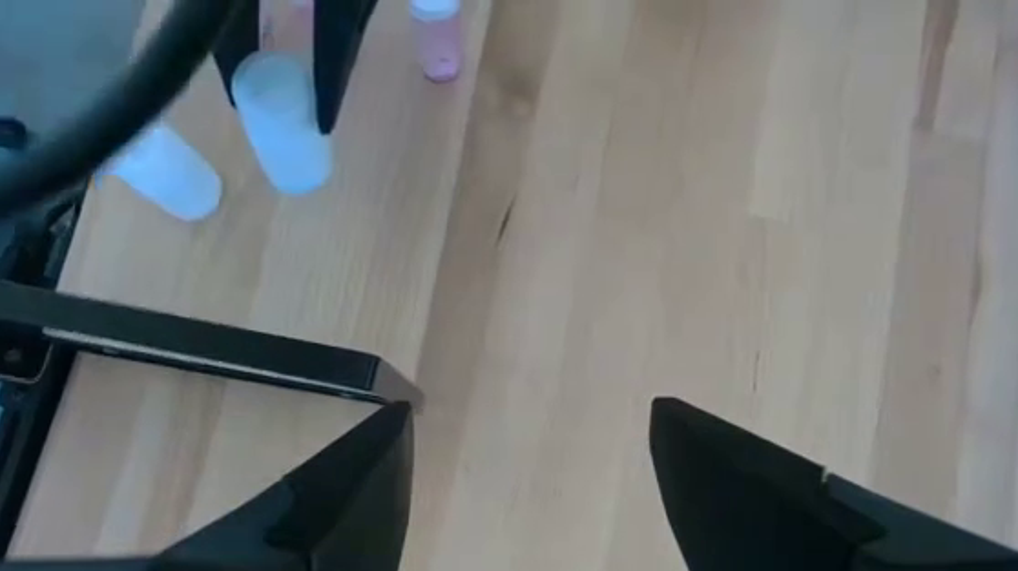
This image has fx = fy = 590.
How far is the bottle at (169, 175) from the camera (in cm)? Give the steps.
True span ≈ 3.2 cm
Opposite edges: (152, 201), (189, 146)
Span in pixels = √((189 - 152)² + (201 - 146)²) = 66 px
Distance = focal length × true span / span in pixels = 590 × 3.2 / 66 = 28.6 cm
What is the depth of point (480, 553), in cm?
33.1
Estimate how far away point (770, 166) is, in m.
0.371
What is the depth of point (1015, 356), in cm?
34.9
